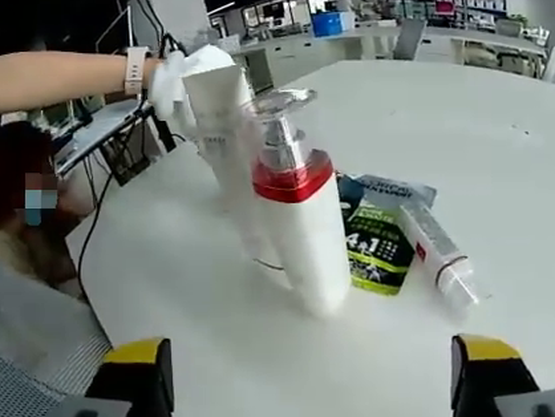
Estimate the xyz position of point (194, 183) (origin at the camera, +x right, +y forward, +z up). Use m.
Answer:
(-0.141, 0.461, 0.042)

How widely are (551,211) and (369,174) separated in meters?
0.242

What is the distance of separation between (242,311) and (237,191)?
0.374 feet

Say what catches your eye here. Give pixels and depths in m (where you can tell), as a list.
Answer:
- red collar (295, 181): 0.141 m
- labelled tube (441, 252): 0.187 m
- seated person (11, 205)

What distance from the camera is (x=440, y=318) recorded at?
17.6 cm

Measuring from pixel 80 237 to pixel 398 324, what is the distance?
551 mm

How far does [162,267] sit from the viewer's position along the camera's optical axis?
314 mm

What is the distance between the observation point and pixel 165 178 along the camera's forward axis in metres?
0.517

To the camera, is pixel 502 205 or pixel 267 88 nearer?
pixel 502 205

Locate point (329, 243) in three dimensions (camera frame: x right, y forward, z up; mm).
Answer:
(32, 168, -21)

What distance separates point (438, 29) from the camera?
6.478 ft

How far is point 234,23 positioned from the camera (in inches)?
189.05

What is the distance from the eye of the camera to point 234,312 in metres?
0.238

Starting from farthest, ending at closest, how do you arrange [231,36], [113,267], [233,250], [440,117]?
1. [231,36]
2. [440,117]
3. [113,267]
4. [233,250]

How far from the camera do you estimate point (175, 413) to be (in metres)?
0.170

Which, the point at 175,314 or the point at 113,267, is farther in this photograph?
the point at 113,267

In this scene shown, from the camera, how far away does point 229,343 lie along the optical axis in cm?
21.4

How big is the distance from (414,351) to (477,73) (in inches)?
34.67
